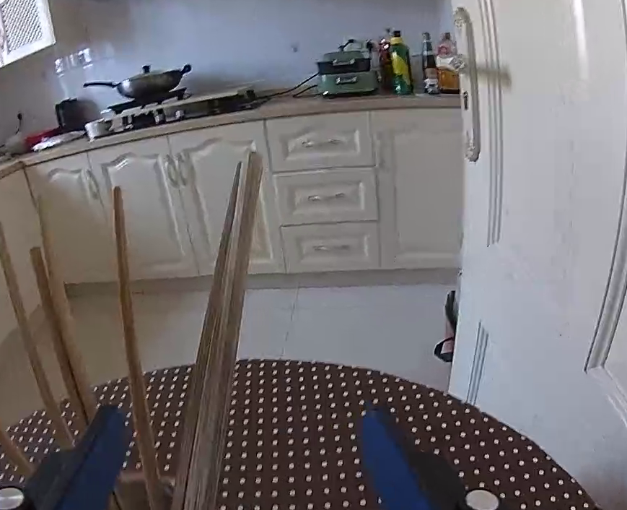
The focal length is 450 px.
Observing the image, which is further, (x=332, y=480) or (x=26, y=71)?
(x=26, y=71)

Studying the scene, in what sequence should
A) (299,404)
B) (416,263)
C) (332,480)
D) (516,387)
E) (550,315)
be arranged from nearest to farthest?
(332,480)
(299,404)
(550,315)
(516,387)
(416,263)

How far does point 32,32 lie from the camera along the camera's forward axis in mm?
1691

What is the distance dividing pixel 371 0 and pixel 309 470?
206.8 cm

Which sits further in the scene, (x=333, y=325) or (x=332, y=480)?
(x=333, y=325)

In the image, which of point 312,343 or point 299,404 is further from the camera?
point 312,343

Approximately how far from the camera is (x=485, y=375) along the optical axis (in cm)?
72.9

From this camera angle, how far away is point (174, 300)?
187.7cm

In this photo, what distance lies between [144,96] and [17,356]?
1.286 metres

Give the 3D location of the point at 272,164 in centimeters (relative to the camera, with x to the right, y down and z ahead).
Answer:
(-15.1, -34.8, 168.7)

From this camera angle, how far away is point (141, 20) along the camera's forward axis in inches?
75.29

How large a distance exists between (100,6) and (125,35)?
228 millimetres

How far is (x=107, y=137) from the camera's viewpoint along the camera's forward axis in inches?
66.97

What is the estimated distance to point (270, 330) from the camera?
1625 millimetres

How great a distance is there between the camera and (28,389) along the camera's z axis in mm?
1378

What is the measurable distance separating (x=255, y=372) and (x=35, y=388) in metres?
1.443

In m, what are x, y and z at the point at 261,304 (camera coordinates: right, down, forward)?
(-0.210, 0.200, 1.799)

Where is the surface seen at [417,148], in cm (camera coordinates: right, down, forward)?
(39.4, -39.8, 161.0)

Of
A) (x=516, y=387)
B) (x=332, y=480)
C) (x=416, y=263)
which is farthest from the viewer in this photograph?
(x=416, y=263)

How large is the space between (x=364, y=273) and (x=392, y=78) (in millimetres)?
817

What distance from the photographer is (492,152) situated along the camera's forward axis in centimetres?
62.4

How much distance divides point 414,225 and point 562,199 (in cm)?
130.3

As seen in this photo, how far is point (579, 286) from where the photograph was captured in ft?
1.377
